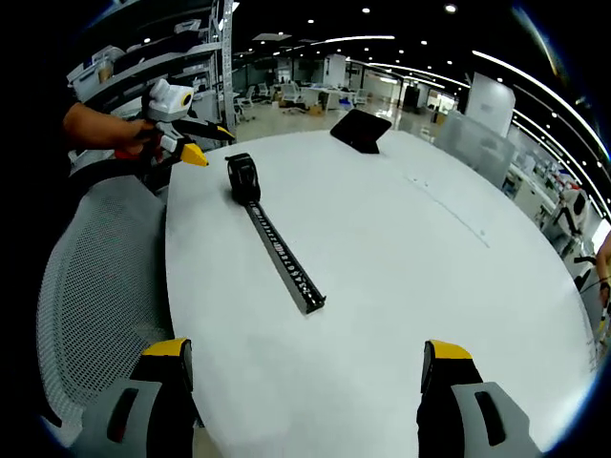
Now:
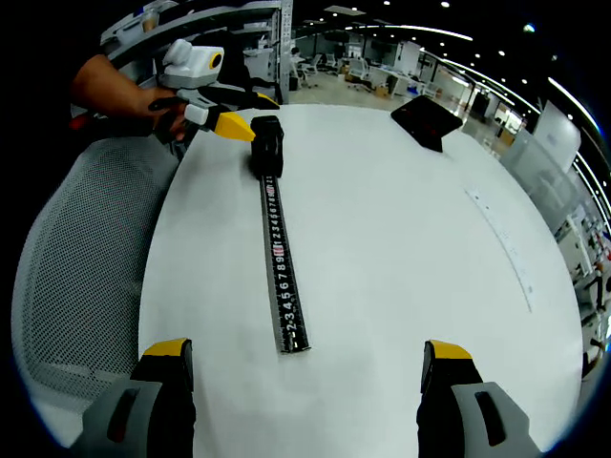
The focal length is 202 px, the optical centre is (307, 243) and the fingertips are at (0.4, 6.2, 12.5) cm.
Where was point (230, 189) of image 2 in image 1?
[221, 216]
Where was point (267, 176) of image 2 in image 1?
[250, 202]
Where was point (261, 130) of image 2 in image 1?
[236, 166]
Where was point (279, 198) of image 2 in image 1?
[265, 216]
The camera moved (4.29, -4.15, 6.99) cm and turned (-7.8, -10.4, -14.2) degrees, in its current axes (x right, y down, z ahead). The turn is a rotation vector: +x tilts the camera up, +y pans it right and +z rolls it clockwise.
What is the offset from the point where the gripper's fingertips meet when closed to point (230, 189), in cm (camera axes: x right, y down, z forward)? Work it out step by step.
Match in image 1: (221, 216)
Lens distortion: small
With the camera's turn undone = (221, 216) rotated by (7.8, 10.4, 14.2) degrees = (271, 174)
Shift in x = 271 - 230 = 41 px
Pixels from centre = 271 - 307 = -36 px
Depth = (focal length * move right - pixels from centre * move ahead) / shift = (202 * 4.29 - (-36) * 6.99) / 41 = (866.58 - (-251.64)) / 41 = 1118.22 / 41 = 27.3 cm
Right of the camera ~ -11.3 cm
Down from the camera ~ -7.9 cm
From the fingertips = (right, down, depth) - fingertips = (-11.3, -7.9, 27.3) - (0.4, 6.2, 12.5) = (-11.7, -14.1, 14.8) cm
If I closed now, would that point be between the fingertips? no
